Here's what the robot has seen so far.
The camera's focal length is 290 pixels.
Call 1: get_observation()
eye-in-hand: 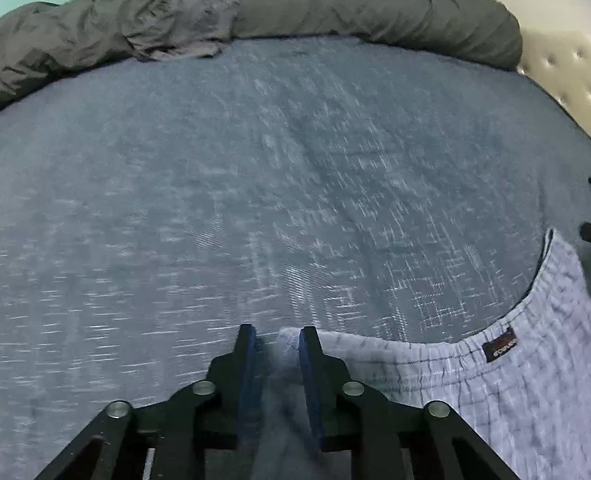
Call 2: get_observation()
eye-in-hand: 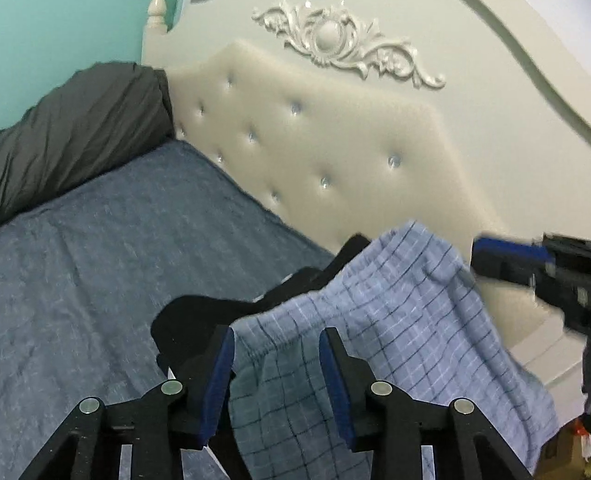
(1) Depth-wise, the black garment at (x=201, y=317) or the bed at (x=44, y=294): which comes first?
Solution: The black garment.
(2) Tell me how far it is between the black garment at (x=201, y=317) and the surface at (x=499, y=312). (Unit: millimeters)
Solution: 389 millimeters.
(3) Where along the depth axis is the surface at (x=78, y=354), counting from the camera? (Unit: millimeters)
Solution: 308 millimeters.
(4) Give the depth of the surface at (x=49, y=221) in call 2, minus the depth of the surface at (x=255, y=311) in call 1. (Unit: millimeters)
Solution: 296 millimeters.
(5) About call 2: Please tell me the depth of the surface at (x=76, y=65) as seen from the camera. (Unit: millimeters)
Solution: 543 millimeters.
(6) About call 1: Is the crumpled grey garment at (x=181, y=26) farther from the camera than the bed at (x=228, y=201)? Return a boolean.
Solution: True
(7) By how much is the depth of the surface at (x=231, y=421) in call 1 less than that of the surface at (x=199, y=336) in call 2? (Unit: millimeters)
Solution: 208 millimeters.
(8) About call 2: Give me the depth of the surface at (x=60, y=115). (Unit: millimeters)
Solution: 435 millimeters.
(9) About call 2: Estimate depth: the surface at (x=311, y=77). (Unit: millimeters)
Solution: 398 millimeters.
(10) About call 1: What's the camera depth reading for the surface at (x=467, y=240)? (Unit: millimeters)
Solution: 199 millimeters.
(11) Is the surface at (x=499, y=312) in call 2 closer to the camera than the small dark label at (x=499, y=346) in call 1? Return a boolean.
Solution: False
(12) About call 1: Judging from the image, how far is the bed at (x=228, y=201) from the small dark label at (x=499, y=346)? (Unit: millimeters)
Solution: 206 millimeters.
